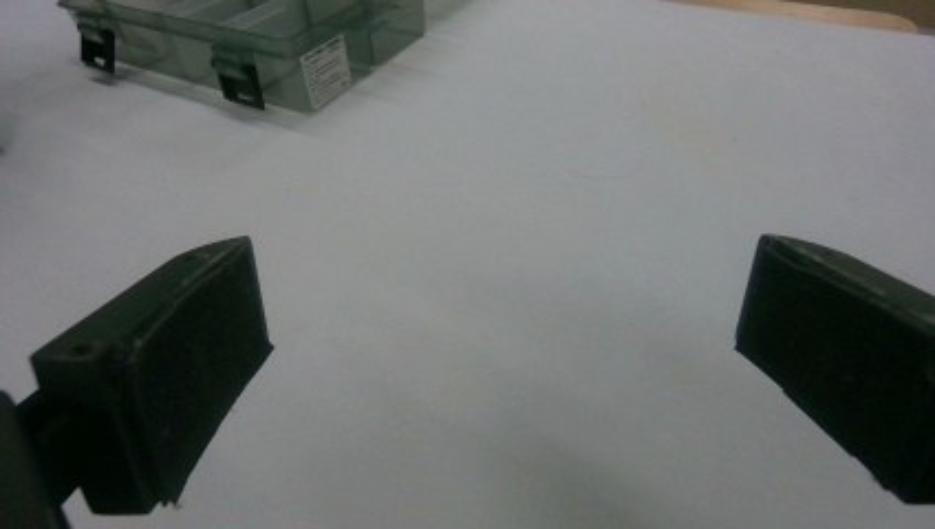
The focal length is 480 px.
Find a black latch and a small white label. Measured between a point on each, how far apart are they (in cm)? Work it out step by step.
Black latch: at (98, 58), depth ≈ 29.7 cm
Small white label: at (325, 69), depth ≈ 26.0 cm
Offset in the image plane ≈ 15.5 cm
Depth offset = 29.7 − 26.0 = 3.7 cm
Distance = √(offset in the image plane² + depth offset²) = √(15.5² + 3.7²) = 15.9 cm
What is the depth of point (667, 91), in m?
0.273
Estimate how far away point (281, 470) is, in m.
0.135
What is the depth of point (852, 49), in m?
0.297
